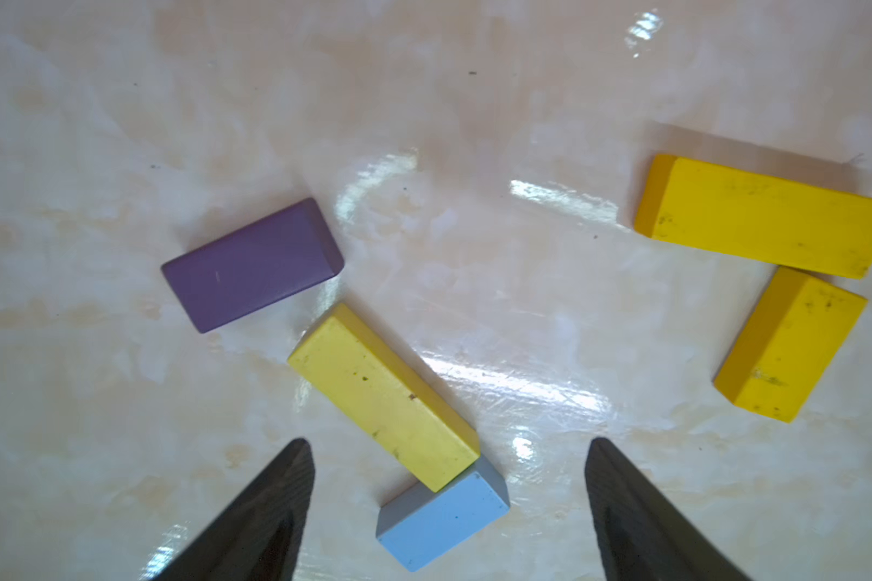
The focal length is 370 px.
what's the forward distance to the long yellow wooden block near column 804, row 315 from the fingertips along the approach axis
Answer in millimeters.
Still 58 mm.
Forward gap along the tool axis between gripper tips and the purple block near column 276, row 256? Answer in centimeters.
Around 5.9 cm to go.
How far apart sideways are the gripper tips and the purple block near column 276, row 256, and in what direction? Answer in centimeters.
6.7 cm to the left, roughly.
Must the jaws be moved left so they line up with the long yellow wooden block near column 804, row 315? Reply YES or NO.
NO.
